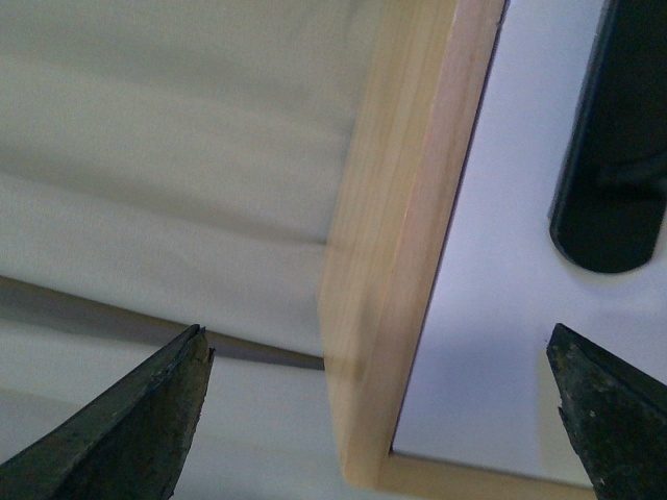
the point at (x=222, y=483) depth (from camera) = 35.8 cm
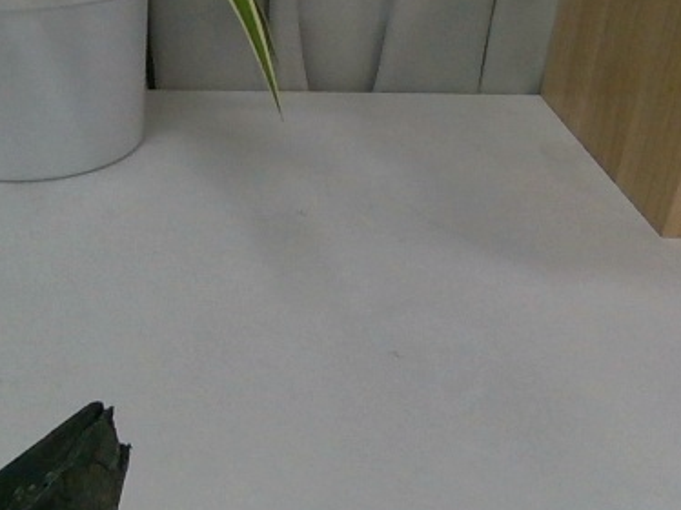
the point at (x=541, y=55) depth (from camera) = 64.4 cm
